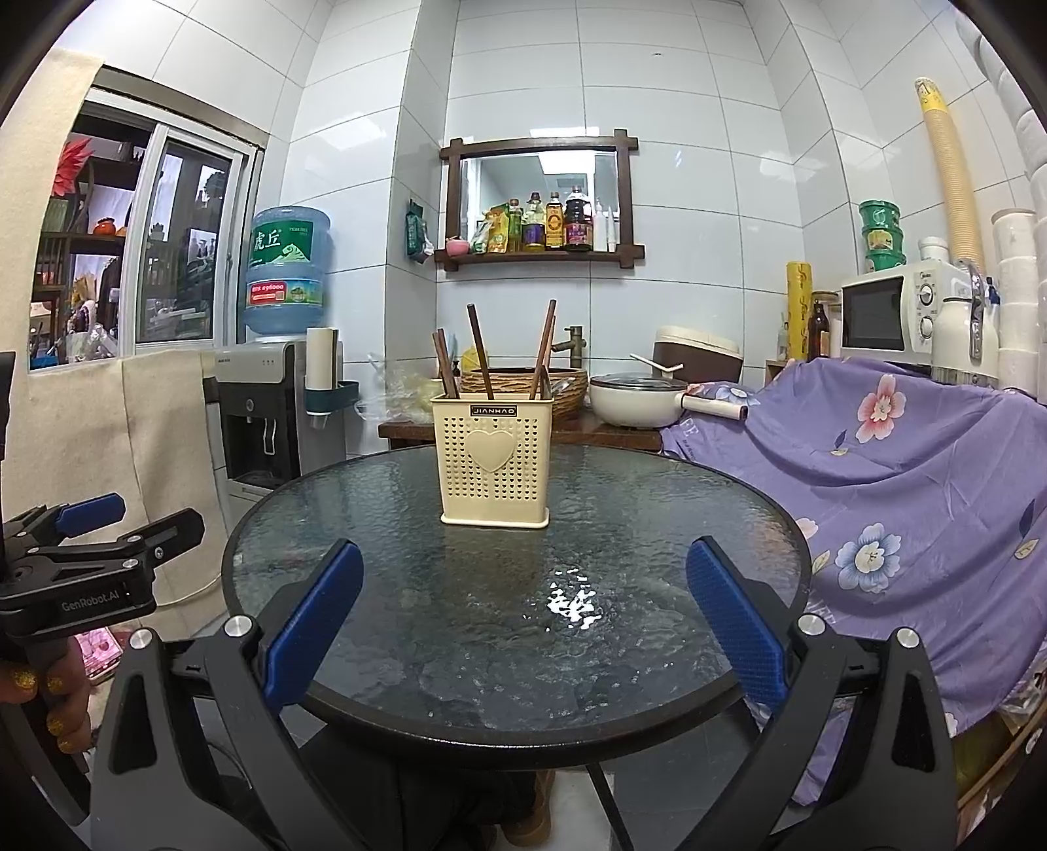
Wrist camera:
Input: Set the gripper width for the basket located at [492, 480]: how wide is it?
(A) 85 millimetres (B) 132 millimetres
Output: (B)
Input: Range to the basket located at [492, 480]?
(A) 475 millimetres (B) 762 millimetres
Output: (A)
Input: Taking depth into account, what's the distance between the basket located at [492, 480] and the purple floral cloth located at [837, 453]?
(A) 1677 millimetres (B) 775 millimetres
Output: (B)
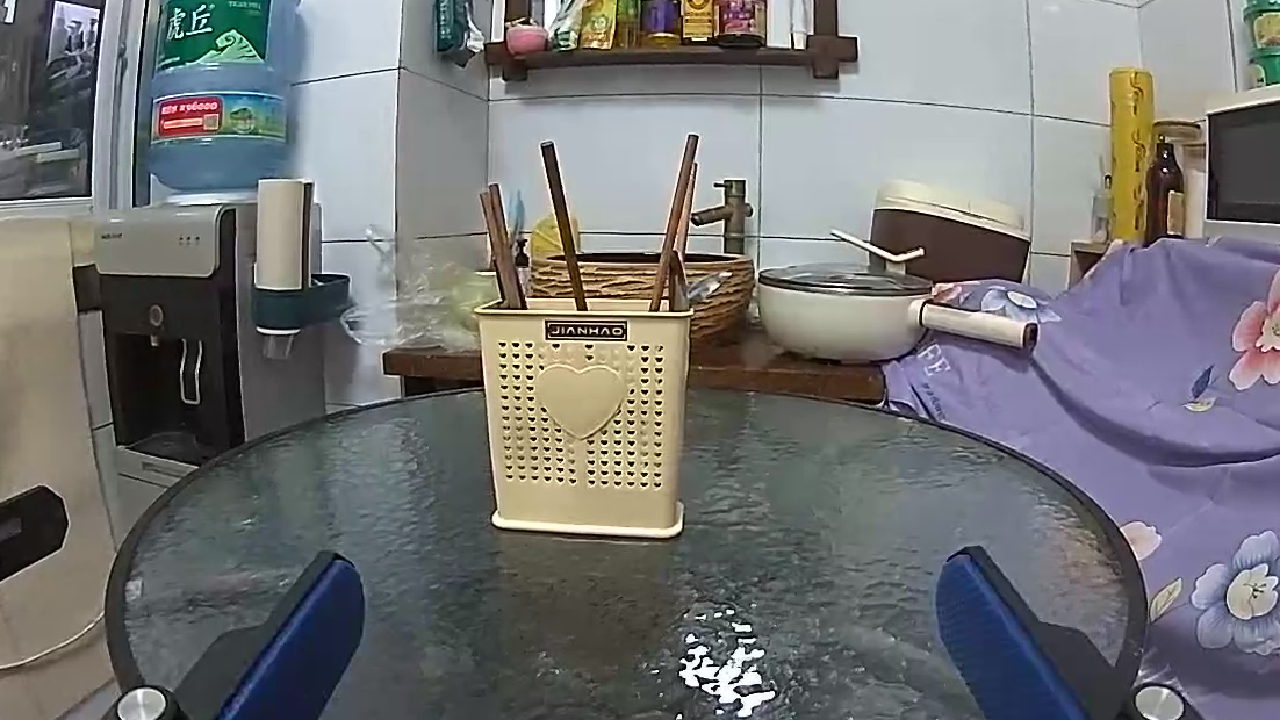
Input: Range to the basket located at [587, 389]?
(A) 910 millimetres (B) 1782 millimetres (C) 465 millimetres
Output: (C)
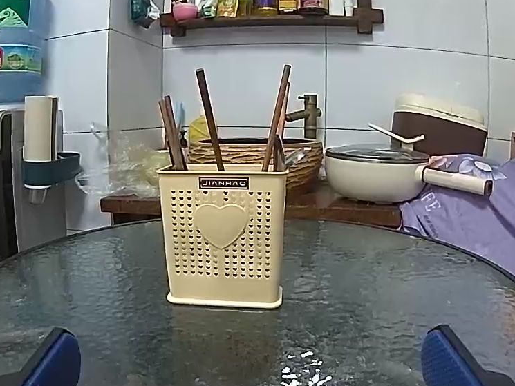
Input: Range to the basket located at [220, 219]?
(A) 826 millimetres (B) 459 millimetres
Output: (B)
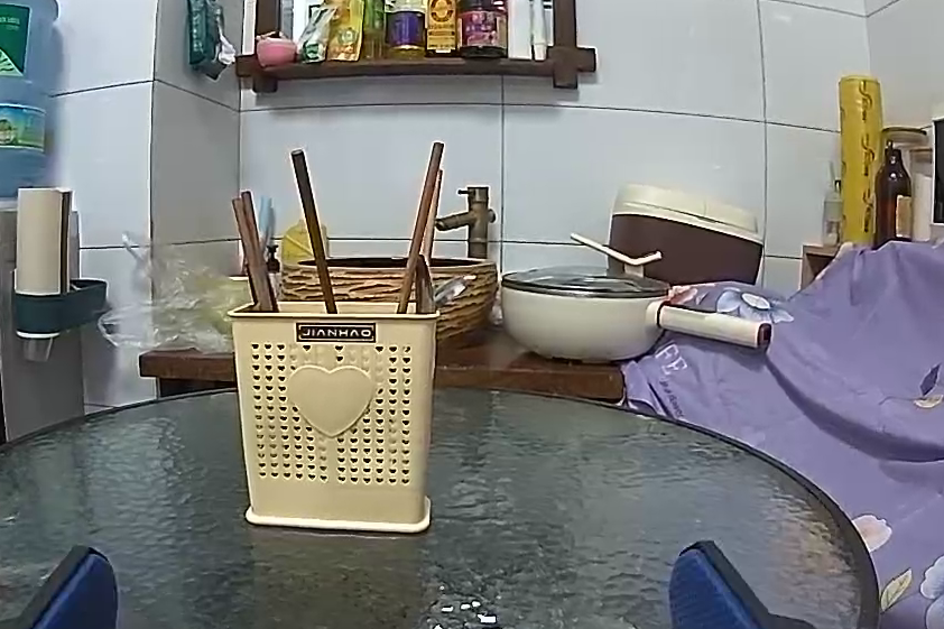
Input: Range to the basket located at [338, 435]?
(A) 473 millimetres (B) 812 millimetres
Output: (A)
